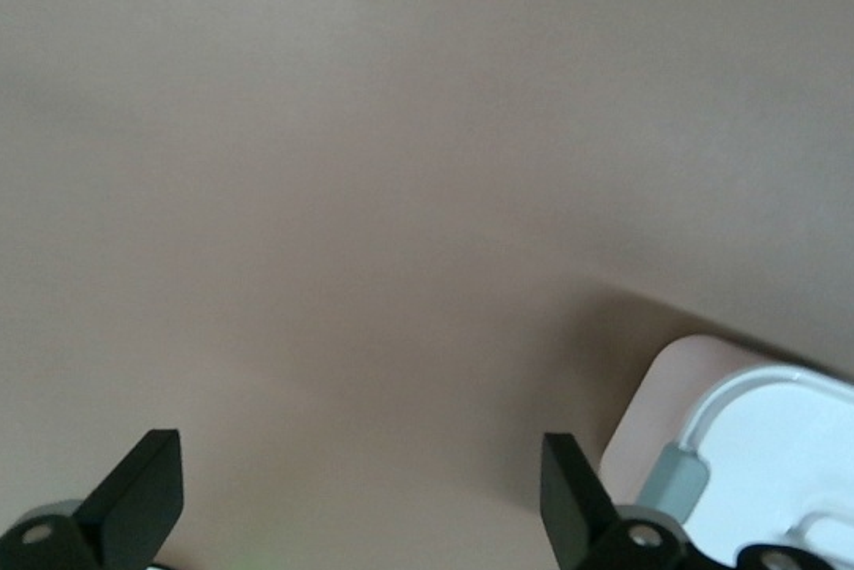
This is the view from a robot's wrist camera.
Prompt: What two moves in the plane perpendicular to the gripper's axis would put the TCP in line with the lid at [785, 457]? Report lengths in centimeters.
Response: 29.5 centimeters right, 12.7 centimeters down.

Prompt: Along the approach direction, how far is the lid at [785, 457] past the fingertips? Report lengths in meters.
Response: Approximately 0.274 meters.

